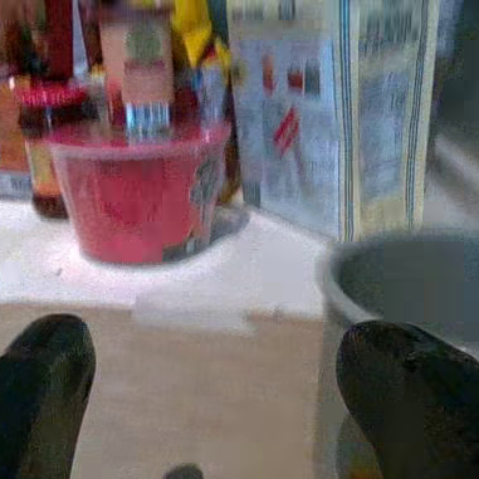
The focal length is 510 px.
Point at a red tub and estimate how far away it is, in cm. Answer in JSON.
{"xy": [138, 198], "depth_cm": 32.8}
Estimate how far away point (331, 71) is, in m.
0.310
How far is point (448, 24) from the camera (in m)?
0.375
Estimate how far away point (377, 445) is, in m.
0.090
